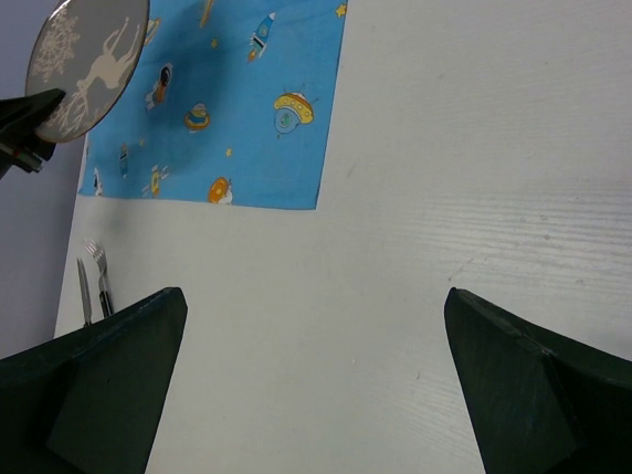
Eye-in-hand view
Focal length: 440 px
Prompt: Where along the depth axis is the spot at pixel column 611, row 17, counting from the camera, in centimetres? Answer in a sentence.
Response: The estimated depth of the spot at pixel column 611, row 17 from the camera is 23.8 cm.

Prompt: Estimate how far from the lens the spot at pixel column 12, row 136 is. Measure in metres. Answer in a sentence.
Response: Looking through the camera, the spot at pixel column 12, row 136 is about 0.469 m away.

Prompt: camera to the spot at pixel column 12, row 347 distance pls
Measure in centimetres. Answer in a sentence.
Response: The depth of the spot at pixel column 12, row 347 is 74.3 cm.

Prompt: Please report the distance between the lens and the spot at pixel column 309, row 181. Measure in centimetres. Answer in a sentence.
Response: The spot at pixel column 309, row 181 lies at roughly 37.8 cm from the camera.

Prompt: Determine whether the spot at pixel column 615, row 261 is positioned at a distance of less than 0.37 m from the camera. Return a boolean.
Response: true

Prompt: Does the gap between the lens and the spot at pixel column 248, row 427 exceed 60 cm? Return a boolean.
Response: false

